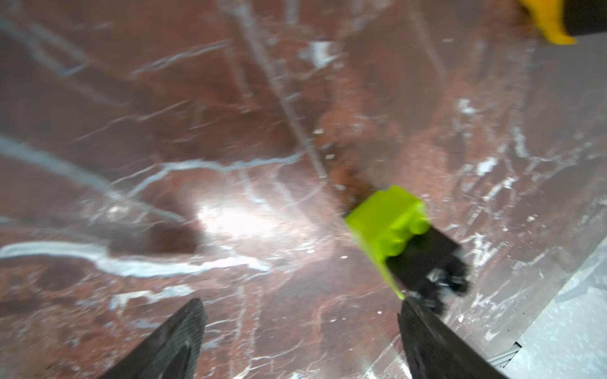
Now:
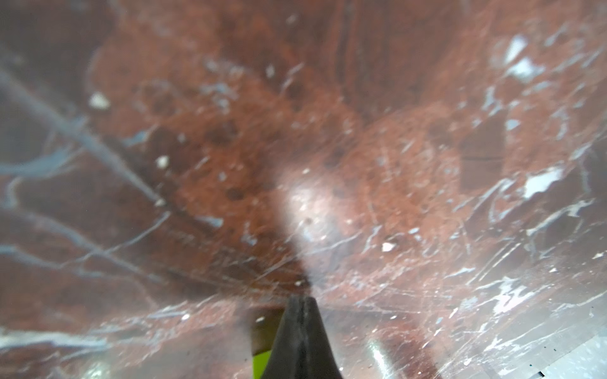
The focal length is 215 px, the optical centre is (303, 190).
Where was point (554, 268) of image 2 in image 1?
[505, 228]
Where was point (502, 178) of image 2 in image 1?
[465, 163]
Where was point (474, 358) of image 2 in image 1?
[465, 314]
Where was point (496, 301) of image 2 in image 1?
[474, 255]
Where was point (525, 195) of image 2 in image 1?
[479, 174]
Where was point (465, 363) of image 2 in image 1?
[459, 319]
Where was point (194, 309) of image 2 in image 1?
[317, 245]
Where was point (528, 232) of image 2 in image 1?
[485, 199]
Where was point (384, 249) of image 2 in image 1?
hidden
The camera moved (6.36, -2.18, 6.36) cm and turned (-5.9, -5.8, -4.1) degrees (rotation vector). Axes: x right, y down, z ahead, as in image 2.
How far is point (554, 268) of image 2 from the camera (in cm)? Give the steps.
Same point in image 1: (505, 228)
Lens distortion: small
Without the rotation = (505, 228) rotated by (5.9, 5.8, 4.1) degrees = (543, 225)
Disparity in y = 225 - 268 = -43 px
Pixels from centre = 225 - 190 = 35 px
Depth = (focal length * move down - pixels from centre * move ahead) / disparity = (215 * (-2.18) - 35 * 6.36) / (-43) = (-468.7 - 222.6) / (-43) = -691.3 / (-43) = 16.1 cm
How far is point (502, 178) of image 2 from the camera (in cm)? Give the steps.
Same point in image 1: (465, 163)
Lens distortion: small
Without the rotation = (465, 163) rotated by (5.9, 5.8, 4.1) degrees = (508, 151)
Disparity in y = 151 - 178 = -27 px
Pixels from centre = 151 - 190 = -39 px
Depth = (focal length * move down - pixels from centre * move ahead) / disparity = (215 * (-2.18) - (-39) * 6.36) / (-27) = (-468.7 - (-248.04)) / (-27) = -220.66 / (-27) = 8.2 cm
